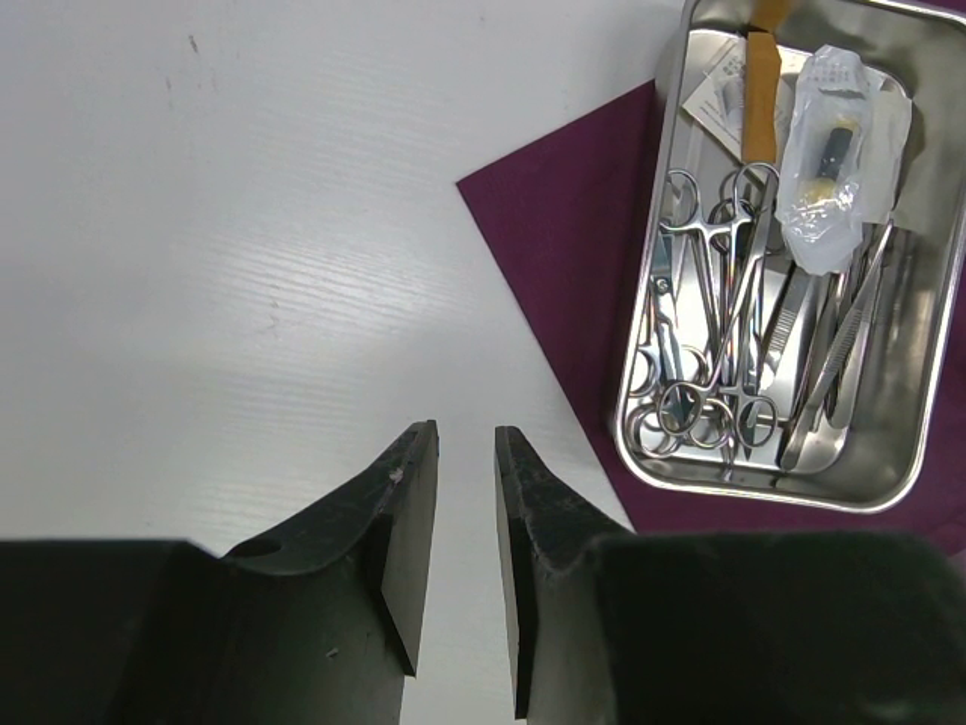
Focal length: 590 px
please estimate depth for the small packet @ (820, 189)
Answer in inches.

Approx. 11.8 inches

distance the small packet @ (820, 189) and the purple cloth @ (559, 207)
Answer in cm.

Approx. 13.5 centimetres

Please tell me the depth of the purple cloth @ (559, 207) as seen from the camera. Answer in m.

Approx. 0.300 metres

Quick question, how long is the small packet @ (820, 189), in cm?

Approx. 11.3 centimetres

